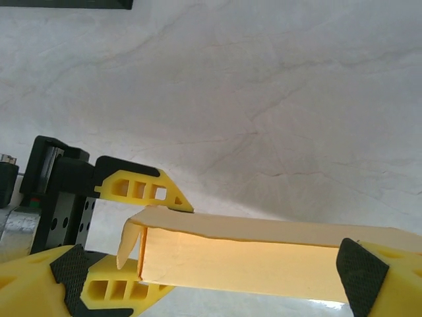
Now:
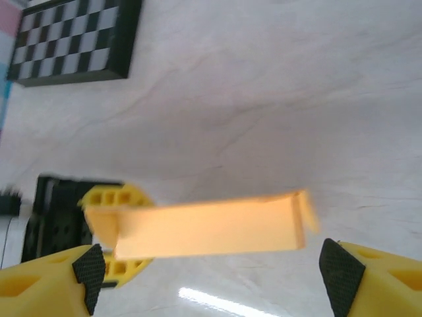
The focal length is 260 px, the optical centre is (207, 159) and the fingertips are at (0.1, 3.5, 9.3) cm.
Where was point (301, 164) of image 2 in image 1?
[358, 139]
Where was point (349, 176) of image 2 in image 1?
[414, 157]
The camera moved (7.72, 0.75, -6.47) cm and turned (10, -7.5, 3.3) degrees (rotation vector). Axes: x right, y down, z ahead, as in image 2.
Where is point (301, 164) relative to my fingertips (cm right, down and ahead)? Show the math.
Same point in image 1: (358, 139)
Lens distortion: small
Without the rotation = (358, 139) rotated by (-10, 7.5, -3.3) degrees = (407, 174)
Parallax in x = 407 - 301 = 106 px
Pixels from centre = 407 - 207 = 200 px
Depth = (focal length * move right - pixels from centre * move ahead) / parallax = (260 * 7.72 - 200 * (-6.47)) / 106 = (2007.2 - (-1294)) / 106 = 3301.2 / 106 = 31.1 cm
Right of the camera = (x - centre x) * depth / focal length = (301 - 207) * 31.1 / 260 = 11.2 cm
Down from the camera = (y - centre y) * depth / focal length = (164 - 159) * 31.1 / 260 = 0.6 cm
From the fingertips = (right, down, depth) - fingertips = (11.2, 0.6, 31.1) - (0.1, 3.5, 9.3) = (11.1, -2.9, 21.8) cm
Between the fingers? no
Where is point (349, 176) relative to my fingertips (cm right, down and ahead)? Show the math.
Same point in image 1: (414, 157)
Lens distortion: small
Without the rotation = (414, 157) rotated by (-10, 7.5, -3.3) degrees = (480, 191)
Parallax in x = 480 - 349 = 131 px
Pixels from centre = 480 - 207 = 273 px
Depth = (focal length * move right - pixels from centre * move ahead) / parallax = (260 * 7.72 - 273 * (-6.47)) / 131 = (2007.2 - (-1766.31)) / 131 = 3773.51 / 131 = 28.8 cm
Right of the camera = (x - centre x) * depth / focal length = (349 - 207) * 28.8 / 260 = 15.7 cm
Down from the camera = (y - centre y) * depth / focal length = (176 - 159) * 28.8 / 260 = 1.9 cm
From the fingertips = (right, down, depth) - fingertips = (15.7, 1.9, 28.8) - (0.1, 3.5, 9.3) = (15.6, -1.6, 19.5) cm
Between the fingers? no
